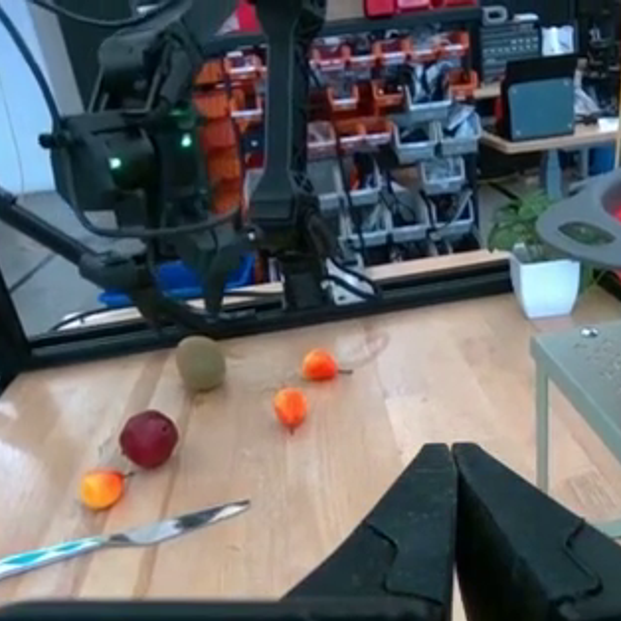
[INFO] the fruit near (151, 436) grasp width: 45 mm.
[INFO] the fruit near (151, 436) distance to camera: 545 mm.
